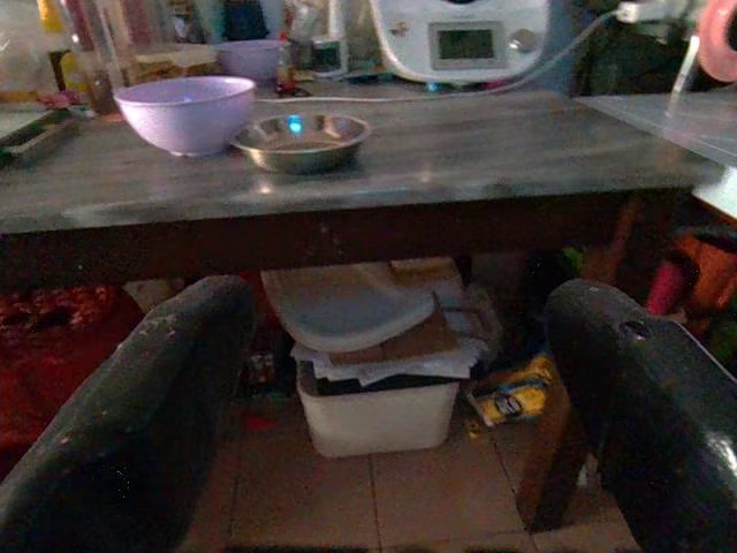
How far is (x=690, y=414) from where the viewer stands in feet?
0.20

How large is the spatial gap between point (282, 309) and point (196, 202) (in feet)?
1.81

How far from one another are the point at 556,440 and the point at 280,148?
560mm

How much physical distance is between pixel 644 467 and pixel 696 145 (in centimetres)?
52.6

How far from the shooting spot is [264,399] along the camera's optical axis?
1.15 m

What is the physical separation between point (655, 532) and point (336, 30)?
2.986 ft

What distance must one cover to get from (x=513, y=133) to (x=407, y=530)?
719 millimetres

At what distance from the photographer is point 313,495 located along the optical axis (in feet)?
3.07

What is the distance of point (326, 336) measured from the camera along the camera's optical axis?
0.87 meters

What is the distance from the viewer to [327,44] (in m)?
0.83

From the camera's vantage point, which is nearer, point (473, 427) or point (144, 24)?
point (144, 24)

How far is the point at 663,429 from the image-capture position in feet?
0.21

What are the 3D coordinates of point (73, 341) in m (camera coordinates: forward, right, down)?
(0.640, -0.408, 0.089)

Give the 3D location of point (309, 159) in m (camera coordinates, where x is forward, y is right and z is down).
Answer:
(0.430, -0.057, -0.106)

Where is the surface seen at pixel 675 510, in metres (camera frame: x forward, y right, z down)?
(0.063, 0.041, 0.031)

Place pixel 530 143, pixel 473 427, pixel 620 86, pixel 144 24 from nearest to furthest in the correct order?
pixel 530 143
pixel 144 24
pixel 620 86
pixel 473 427

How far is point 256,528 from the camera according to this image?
0.89 metres

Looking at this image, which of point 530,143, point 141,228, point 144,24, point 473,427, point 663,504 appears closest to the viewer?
point 663,504

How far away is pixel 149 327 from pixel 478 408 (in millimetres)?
1007

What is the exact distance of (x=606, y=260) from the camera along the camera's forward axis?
1.657 feet

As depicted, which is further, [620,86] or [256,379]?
[256,379]

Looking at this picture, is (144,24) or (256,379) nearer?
(144,24)

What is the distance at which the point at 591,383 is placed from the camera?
0.08m
